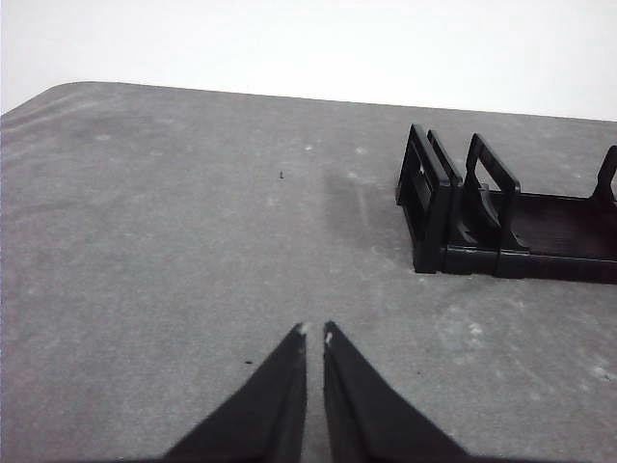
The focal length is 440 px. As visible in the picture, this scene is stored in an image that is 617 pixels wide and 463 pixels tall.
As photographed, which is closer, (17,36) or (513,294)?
(513,294)

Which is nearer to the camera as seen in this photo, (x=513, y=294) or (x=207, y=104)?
(x=513, y=294)

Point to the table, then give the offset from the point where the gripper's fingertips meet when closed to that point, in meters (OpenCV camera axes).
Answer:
[174,251], offset (-0.111, -0.015, 0.218)

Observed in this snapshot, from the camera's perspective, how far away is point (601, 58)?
675 mm

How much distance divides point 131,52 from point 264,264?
515 mm

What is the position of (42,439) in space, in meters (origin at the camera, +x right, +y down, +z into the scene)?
(-0.131, 0.100, 0.210)

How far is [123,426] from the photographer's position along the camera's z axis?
219 millimetres

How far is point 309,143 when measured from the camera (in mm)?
550

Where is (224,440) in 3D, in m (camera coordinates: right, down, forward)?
(-0.015, 0.034, 0.072)

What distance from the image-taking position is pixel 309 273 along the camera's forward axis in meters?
0.332

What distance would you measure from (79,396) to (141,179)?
251 millimetres

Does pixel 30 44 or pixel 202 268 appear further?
pixel 30 44

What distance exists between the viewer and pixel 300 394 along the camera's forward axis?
0.342 ft

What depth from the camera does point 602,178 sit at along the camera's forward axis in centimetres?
41.9

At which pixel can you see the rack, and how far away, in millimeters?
(482,217), 376 millimeters

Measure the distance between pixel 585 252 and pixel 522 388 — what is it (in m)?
0.178

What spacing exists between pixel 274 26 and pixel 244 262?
0.458 metres

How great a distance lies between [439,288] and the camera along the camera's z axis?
1.076 feet

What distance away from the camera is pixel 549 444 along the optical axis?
228mm
